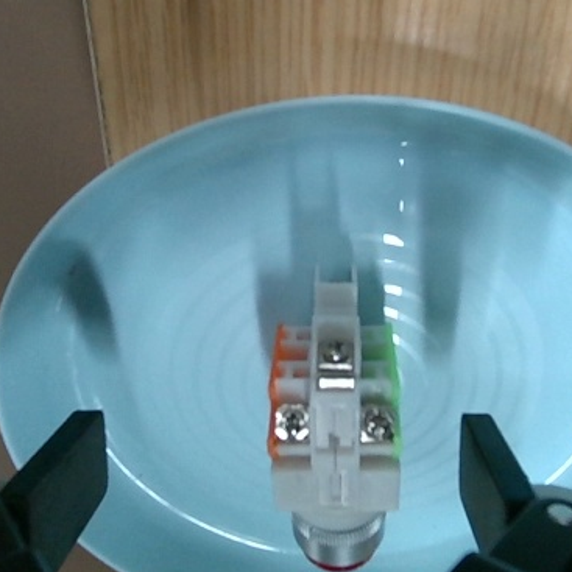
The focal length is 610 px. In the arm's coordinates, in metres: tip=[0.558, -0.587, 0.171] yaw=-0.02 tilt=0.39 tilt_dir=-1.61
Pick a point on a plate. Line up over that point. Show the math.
Plate: at (540, 298)
Going straight down, the gripper lands at: (283, 446)
Offset right in the picture: about 0.068 m
Offset up in the picture: about 0.037 m
Picture right, in the arm's axes = (cos(yaw), sin(yaw)) = (cos(-0.02), sin(-0.02)) = (1.000, -0.020)
Picture up, in the arm's axes = (-sin(yaw), cos(yaw)) = (0.020, 1.000)
Move = offset right * picture right + offset up * picture up = 0.068 * (1.000, -0.020) + 0.037 * (0.020, 1.000) = (0.069, 0.036) m
Goal = tip + move = (0.558, -0.587) + (0.069, 0.036) = (0.627, -0.551) m
Distance to move = sqrt(0.069^2 + 0.036^2) = 0.078 m
Lined up before moving (within 0.02 m)? 0.078 >= 0.02, so no
